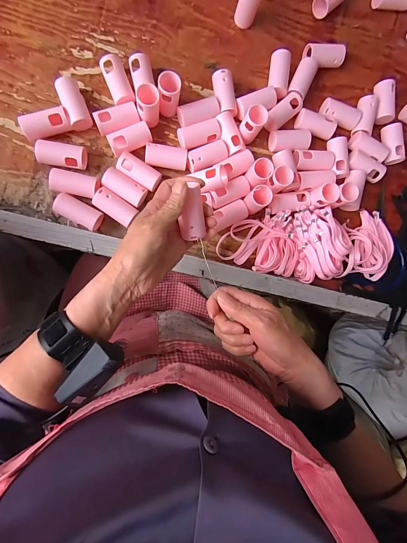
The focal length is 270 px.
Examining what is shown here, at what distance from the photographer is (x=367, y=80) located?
0.48 m

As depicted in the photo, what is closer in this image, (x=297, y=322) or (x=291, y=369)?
(x=291, y=369)

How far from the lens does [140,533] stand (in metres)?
0.15

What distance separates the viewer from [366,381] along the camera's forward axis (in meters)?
0.79

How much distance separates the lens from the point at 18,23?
0.39 metres

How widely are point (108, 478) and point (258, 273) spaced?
330mm

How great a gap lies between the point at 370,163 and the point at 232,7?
0.34 meters

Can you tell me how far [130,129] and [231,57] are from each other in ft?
0.71

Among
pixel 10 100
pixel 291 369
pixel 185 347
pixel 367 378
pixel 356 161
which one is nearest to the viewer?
pixel 291 369

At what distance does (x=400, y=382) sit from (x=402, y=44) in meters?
0.81

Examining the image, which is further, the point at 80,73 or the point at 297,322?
the point at 297,322

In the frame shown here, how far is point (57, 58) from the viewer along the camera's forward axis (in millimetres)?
400

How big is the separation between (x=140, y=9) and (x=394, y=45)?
455 mm

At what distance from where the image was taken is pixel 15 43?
1.282ft

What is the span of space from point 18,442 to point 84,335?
104mm

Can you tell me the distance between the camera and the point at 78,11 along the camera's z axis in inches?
15.93

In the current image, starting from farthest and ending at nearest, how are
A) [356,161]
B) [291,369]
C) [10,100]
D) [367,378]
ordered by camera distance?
[367,378]
[356,161]
[10,100]
[291,369]

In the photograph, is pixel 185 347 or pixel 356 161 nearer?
pixel 185 347

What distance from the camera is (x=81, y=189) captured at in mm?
397

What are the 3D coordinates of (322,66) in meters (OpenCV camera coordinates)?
(0.199, -0.345, 0.453)

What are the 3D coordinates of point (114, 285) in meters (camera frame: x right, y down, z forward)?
(-0.090, 0.014, 0.270)

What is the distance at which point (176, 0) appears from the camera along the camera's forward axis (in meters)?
0.42

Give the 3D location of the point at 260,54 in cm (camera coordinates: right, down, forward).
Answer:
(9.4, -35.8, 44.6)
